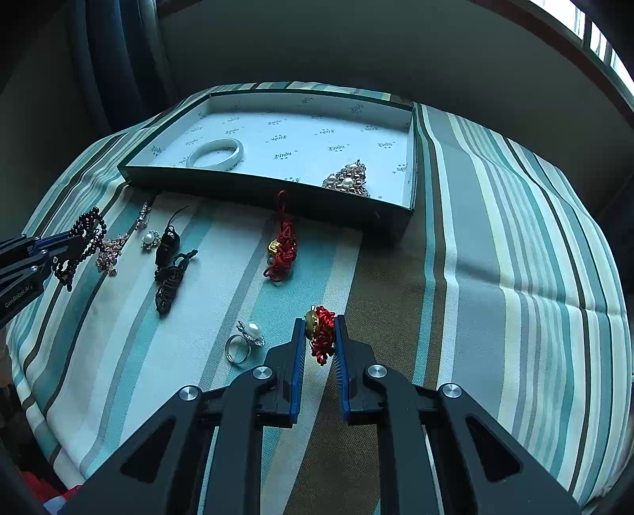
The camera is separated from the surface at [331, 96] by 0.28 metres.
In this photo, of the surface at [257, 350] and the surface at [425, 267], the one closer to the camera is the surface at [257, 350].
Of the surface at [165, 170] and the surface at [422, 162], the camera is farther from the surface at [422, 162].
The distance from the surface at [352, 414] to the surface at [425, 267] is 0.13 metres.
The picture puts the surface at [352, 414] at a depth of 0.06 metres.
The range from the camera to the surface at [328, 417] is 0.12 metres.
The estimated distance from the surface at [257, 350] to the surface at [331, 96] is 0.32 metres.
